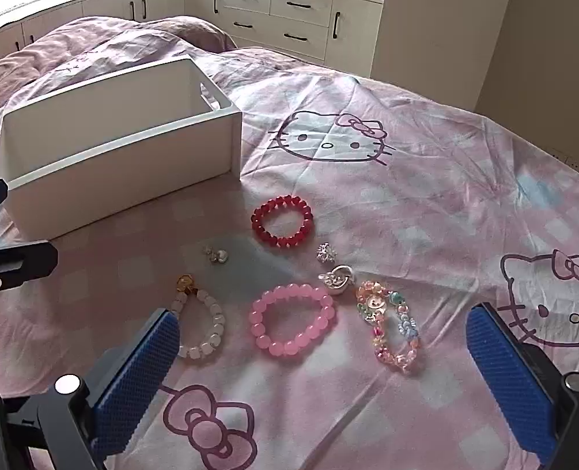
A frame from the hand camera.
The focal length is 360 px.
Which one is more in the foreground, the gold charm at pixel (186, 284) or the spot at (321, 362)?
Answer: the spot at (321, 362)
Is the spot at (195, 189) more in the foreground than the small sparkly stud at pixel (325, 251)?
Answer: no
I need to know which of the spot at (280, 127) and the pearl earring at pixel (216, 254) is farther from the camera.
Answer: the spot at (280, 127)
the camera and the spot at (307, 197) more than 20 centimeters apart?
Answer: yes
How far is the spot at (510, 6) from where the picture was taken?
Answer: around 72.2 centimeters
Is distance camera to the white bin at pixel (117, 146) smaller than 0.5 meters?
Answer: yes
